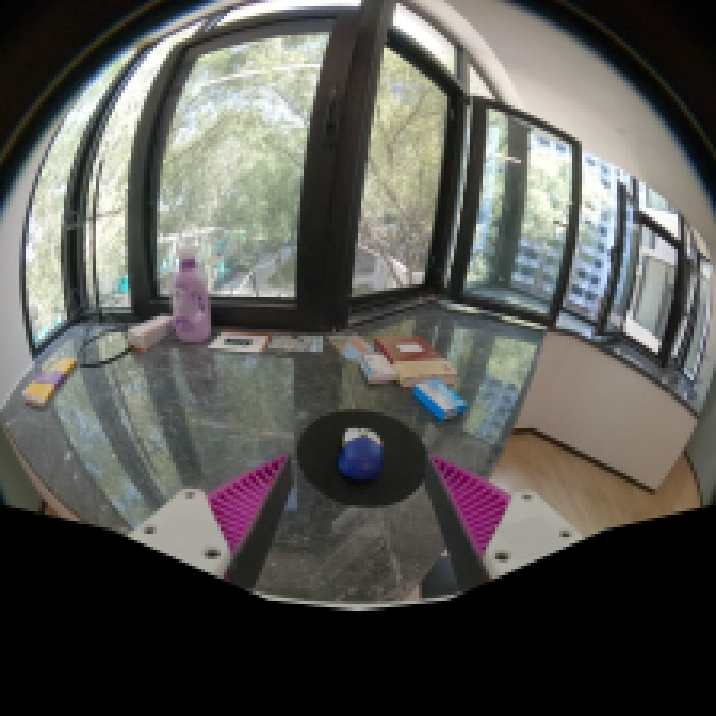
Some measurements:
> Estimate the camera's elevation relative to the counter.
Around 35.1 centimetres.
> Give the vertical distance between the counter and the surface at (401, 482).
Around 0.0 centimetres.
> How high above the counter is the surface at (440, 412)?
Around 1.6 centimetres.
